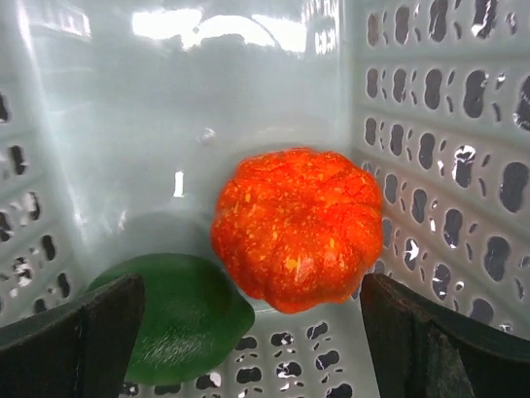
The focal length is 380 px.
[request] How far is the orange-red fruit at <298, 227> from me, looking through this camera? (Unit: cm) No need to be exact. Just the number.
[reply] 16
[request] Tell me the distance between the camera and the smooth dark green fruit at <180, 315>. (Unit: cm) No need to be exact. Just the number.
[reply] 18
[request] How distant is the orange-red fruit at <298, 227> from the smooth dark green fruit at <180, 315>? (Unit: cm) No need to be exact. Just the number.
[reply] 7
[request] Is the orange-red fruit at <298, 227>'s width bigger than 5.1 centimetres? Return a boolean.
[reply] true
